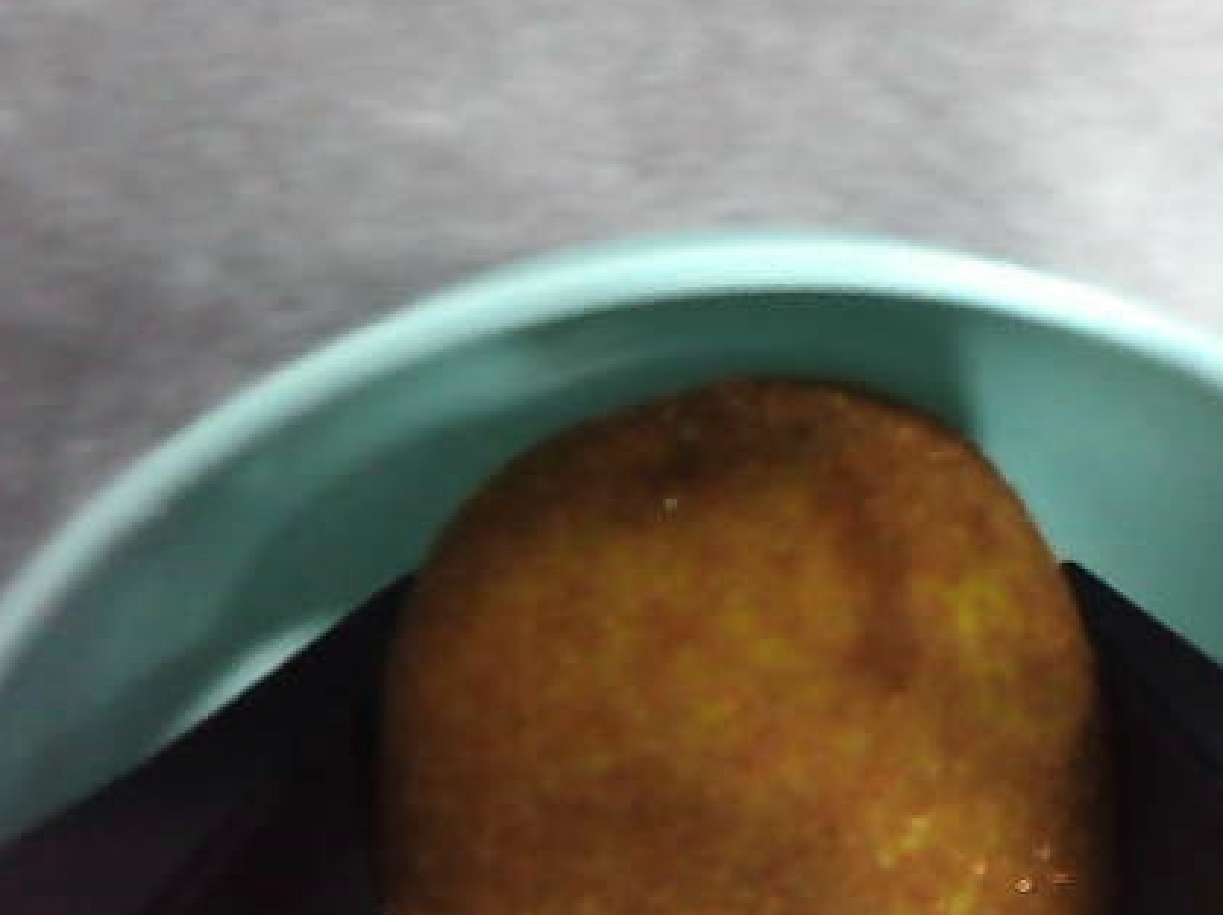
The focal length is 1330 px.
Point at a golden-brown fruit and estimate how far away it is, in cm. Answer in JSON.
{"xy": [746, 719], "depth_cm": 8.3}
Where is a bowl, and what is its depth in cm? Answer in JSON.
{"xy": [1198, 479], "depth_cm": 14.5}
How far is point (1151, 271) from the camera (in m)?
0.14
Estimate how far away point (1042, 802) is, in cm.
8.9
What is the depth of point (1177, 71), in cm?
13.6
